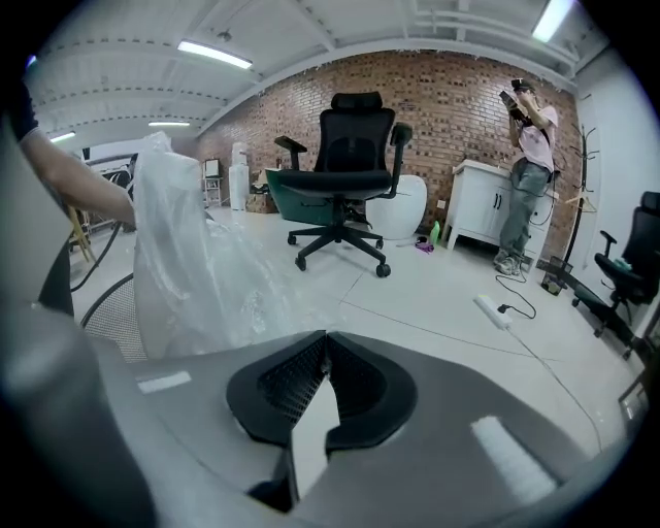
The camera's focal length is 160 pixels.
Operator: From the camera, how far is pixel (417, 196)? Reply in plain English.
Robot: The z-distance from the camera to pixel (417, 196) is 47.8 in.
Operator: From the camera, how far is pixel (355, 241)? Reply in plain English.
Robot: The z-distance from the camera to pixel (355, 241) is 32.1 in.
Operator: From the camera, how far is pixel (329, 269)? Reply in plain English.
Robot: The z-distance from the camera to pixel (329, 269) is 30.0 in.
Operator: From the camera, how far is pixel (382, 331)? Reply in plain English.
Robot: The z-distance from the camera to pixel (382, 331) is 16.7 in.
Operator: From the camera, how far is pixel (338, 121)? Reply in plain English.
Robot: The z-distance from the camera to pixel (338, 121) is 34.0 in.
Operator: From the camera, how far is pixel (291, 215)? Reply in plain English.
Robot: The z-distance from the camera to pixel (291, 215) is 71.3 in.
